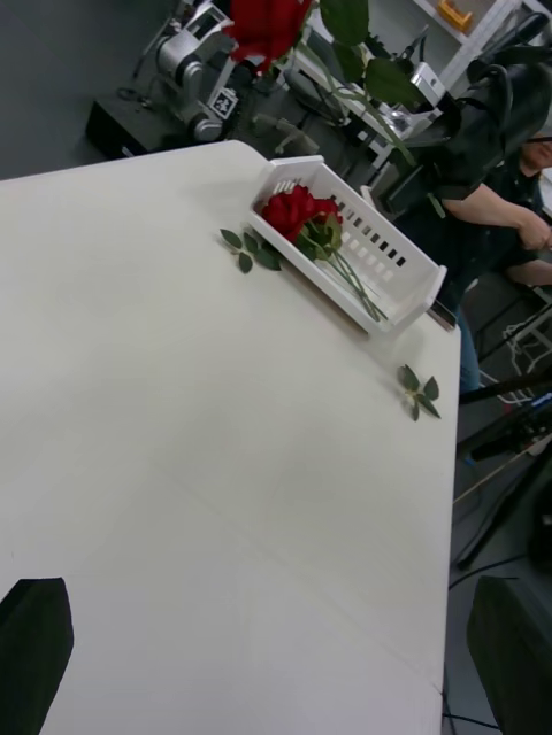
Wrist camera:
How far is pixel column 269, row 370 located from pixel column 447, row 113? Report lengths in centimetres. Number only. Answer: 35.9
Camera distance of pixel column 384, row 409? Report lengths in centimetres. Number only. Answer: 69.7
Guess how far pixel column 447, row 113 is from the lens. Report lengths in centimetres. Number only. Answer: 47.8
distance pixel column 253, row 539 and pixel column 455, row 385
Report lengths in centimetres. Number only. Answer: 62.1
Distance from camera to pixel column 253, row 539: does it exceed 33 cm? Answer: Yes.
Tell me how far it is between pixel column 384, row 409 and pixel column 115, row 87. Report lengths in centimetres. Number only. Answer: 298.5
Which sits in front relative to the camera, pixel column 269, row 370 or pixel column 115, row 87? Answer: pixel column 269, row 370
